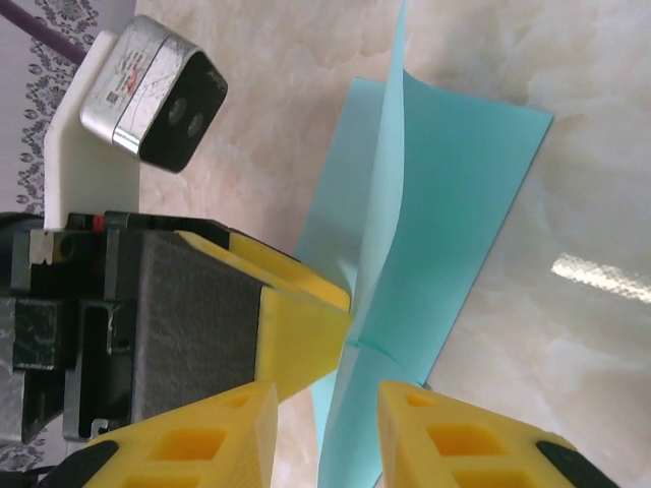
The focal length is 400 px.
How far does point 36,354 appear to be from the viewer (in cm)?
9.9

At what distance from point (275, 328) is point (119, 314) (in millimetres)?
41

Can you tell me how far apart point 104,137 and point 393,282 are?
11.2cm

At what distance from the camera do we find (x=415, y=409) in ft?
0.24

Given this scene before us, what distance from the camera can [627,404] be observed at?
10.0cm

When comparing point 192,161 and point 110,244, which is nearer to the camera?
point 110,244

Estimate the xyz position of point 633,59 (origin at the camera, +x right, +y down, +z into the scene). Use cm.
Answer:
(8.1, -5.0, 10.4)

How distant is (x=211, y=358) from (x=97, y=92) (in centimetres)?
8.6

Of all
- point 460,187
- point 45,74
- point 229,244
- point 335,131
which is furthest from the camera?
point 45,74

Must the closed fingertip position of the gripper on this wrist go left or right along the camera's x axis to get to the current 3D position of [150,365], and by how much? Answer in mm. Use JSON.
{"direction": "left", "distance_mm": 45}

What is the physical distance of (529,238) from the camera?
0.12 m

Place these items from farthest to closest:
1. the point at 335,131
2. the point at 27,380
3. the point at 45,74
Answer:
the point at 45,74 → the point at 335,131 → the point at 27,380

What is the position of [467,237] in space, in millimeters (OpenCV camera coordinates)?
(48, -4, 136)

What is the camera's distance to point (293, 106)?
222mm

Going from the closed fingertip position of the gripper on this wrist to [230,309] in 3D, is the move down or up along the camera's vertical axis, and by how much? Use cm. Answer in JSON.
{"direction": "up", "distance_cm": 2.0}

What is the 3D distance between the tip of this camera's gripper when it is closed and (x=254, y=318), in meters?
0.03

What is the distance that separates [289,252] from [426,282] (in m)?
0.09

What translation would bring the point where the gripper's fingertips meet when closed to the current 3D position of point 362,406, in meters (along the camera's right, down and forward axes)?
(0.014, 0.028, 0.067)

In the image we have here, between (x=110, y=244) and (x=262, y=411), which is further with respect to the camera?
(x=110, y=244)

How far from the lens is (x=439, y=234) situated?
0.474ft

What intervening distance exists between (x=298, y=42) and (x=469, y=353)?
0.19 m

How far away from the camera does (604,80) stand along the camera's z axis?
4.27 inches

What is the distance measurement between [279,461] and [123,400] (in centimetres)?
12.7

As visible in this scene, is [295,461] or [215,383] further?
[295,461]

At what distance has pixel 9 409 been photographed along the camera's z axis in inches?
3.84

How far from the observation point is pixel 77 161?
0.415 feet

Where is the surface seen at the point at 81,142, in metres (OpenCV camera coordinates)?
(-0.078, -0.034, 0.126)
